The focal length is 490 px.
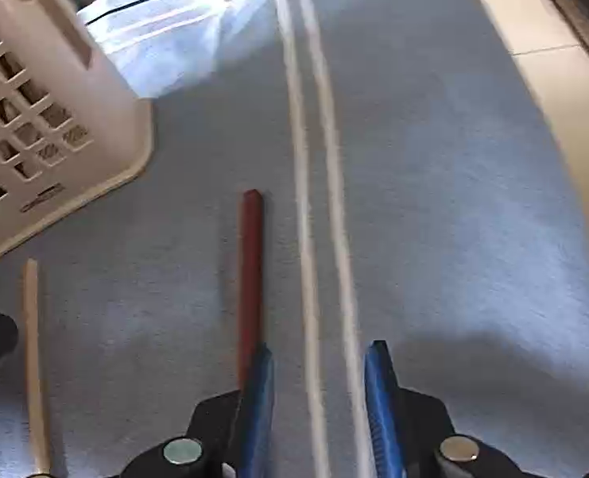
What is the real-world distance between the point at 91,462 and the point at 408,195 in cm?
16.3

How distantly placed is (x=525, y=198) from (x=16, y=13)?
0.663ft

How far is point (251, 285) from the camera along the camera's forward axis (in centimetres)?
18.0

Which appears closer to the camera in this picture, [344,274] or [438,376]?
[438,376]

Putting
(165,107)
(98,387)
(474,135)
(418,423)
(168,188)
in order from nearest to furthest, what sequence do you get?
(418,423) → (474,135) → (98,387) → (168,188) → (165,107)

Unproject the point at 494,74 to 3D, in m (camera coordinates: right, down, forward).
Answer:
(0.078, -0.065, 0.174)

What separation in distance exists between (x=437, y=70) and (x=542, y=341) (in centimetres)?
11.9

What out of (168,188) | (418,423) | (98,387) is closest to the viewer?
(418,423)

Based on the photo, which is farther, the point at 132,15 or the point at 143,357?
the point at 132,15

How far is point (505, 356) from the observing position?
130 millimetres

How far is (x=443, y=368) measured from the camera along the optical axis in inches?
5.45

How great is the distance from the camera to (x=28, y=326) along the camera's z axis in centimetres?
22.1

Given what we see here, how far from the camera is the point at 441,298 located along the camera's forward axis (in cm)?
14.9

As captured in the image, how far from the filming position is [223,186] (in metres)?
0.21

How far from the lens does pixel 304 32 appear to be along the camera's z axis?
0.766 ft

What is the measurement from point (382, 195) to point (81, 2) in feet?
5.24

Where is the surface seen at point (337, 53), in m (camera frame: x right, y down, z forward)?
(0.019, -0.087, 0.218)

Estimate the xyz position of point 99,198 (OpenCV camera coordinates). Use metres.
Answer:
(-0.104, -0.021, 0.246)

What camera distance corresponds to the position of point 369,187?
0.18 metres

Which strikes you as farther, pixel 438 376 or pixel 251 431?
pixel 438 376

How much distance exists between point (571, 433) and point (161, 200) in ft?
0.63

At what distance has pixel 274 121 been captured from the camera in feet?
0.71

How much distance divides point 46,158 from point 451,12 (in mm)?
206
